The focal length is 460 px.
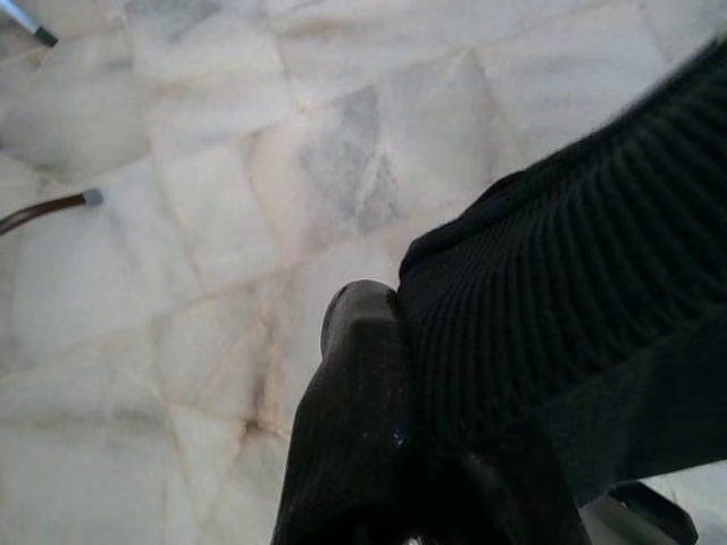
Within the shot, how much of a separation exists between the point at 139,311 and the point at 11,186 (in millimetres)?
354

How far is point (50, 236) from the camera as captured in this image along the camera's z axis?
80.8 centimetres

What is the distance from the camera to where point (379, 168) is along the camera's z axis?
75.7 cm

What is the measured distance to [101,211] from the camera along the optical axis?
80.2cm

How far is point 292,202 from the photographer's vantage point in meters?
0.761

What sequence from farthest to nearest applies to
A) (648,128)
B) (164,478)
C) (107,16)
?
(107,16), (164,478), (648,128)

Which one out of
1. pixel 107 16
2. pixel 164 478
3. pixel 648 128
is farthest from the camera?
pixel 107 16

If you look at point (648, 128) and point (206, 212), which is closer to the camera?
point (648, 128)

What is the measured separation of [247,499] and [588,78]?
0.873 metres

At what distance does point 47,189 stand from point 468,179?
747 millimetres

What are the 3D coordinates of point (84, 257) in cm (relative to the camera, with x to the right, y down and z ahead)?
(-49.8, -2.4, 79.3)

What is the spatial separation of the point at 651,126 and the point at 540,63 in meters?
0.817

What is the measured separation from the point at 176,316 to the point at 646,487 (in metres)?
0.675

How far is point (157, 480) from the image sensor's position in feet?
2.309

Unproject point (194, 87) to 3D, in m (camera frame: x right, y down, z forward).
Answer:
(-0.316, -0.330, 0.821)

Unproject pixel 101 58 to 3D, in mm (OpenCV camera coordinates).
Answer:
(-504, -399, 852)

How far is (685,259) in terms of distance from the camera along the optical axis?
0.063 meters

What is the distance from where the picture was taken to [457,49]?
791 mm

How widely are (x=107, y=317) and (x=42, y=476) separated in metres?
0.278

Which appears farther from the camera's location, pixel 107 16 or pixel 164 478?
pixel 107 16

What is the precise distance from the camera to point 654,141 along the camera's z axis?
7.3cm

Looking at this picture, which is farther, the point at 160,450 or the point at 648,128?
the point at 160,450

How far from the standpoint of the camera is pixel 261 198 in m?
0.769
